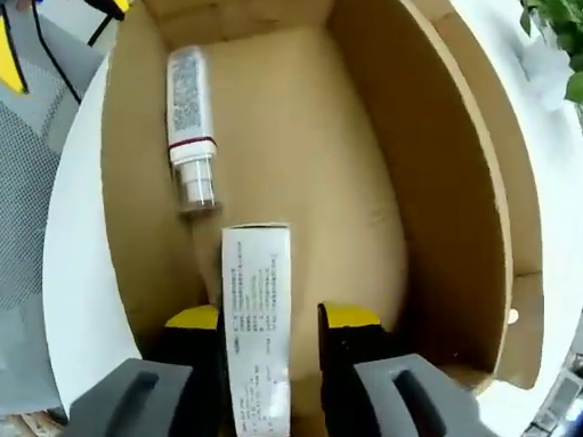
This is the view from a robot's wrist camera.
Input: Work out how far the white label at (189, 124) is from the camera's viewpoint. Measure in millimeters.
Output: 124
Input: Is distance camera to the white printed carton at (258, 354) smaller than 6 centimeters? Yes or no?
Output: no
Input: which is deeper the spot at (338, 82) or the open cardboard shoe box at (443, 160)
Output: spot at (338, 82)
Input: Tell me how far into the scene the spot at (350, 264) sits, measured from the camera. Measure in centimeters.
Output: 15.8
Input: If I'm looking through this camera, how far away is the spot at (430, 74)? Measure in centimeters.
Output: 9.3
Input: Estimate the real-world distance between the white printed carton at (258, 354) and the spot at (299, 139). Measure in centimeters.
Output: 13.3
